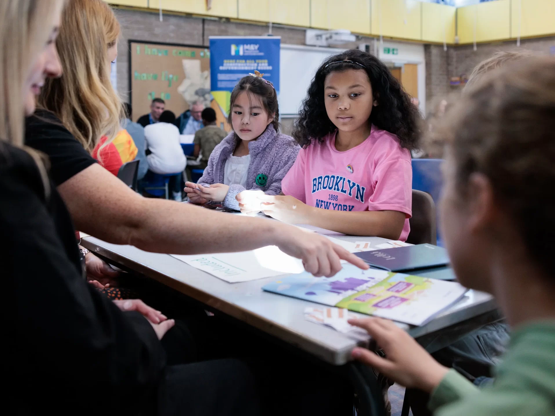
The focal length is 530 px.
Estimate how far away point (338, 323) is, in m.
0.970
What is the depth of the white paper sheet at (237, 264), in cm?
138.5
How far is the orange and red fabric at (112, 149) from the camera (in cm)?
317.0
